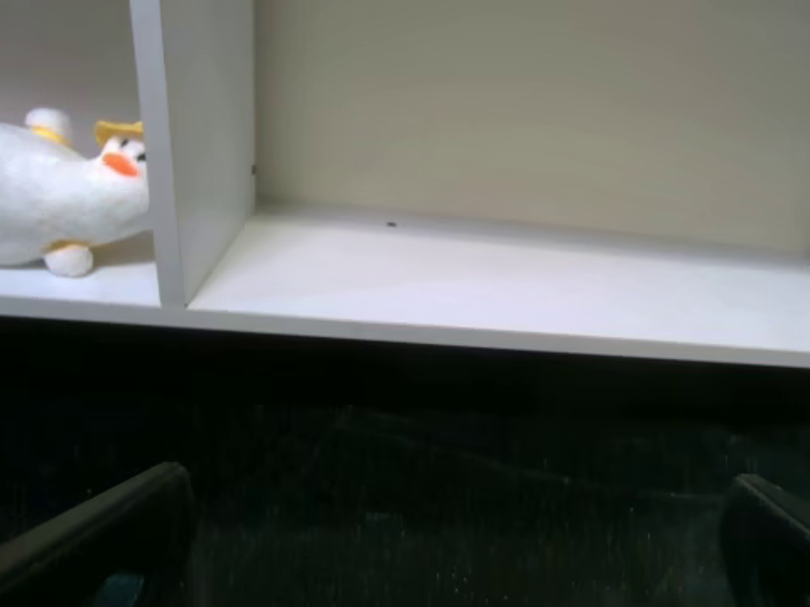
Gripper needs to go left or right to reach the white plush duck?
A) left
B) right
A

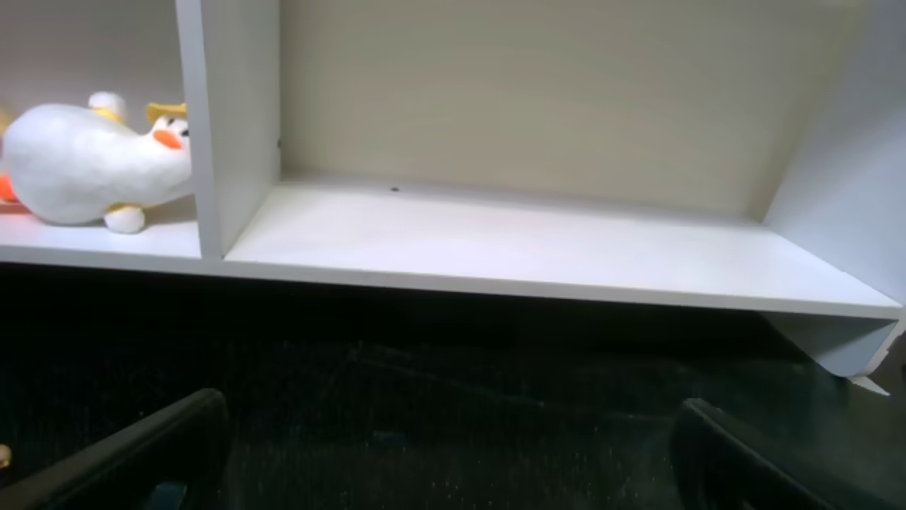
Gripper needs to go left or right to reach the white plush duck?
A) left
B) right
A

